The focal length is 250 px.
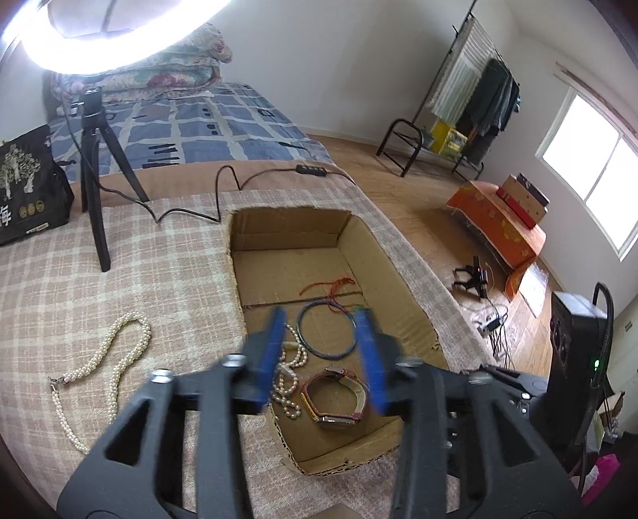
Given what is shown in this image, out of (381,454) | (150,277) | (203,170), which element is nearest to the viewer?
(381,454)

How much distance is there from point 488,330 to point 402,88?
186.3 cm

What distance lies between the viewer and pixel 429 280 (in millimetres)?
365

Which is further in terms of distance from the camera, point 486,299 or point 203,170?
point 486,299

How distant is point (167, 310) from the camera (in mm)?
208

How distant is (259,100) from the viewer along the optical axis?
91.2 centimetres

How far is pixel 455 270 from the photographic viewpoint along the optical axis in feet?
3.508

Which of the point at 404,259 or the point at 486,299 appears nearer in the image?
the point at 404,259

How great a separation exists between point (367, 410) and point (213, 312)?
18.2cm

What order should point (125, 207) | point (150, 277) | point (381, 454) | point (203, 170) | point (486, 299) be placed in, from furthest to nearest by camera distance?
point (486, 299), point (203, 170), point (125, 207), point (150, 277), point (381, 454)

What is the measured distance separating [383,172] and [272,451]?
5.520 ft

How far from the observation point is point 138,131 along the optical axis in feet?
1.488

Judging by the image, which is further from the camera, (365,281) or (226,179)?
(226,179)

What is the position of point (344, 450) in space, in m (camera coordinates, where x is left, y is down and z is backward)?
(-0.021, 0.170, -0.159)

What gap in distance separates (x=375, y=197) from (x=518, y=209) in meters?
1.130

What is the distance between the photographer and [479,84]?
1371 mm

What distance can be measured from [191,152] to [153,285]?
1.163 ft

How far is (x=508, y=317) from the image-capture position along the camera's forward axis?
3.214 ft

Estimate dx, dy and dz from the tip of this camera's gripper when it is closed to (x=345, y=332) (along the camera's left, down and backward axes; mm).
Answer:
(-29, 54, -130)

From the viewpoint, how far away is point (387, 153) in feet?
6.354

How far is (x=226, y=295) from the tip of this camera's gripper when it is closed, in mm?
154

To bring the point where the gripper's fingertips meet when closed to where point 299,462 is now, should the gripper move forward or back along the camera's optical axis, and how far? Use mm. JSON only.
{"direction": "forward", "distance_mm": 21}

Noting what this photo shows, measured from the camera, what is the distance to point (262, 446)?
15.5cm

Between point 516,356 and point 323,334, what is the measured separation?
1152 millimetres

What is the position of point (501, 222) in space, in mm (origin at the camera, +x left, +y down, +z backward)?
(-1116, -180, -1200)

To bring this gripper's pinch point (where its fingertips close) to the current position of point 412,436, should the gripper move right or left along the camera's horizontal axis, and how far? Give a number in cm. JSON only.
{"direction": "right", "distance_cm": 2.5}

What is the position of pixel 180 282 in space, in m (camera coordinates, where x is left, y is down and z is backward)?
(0.152, 0.032, -0.235)
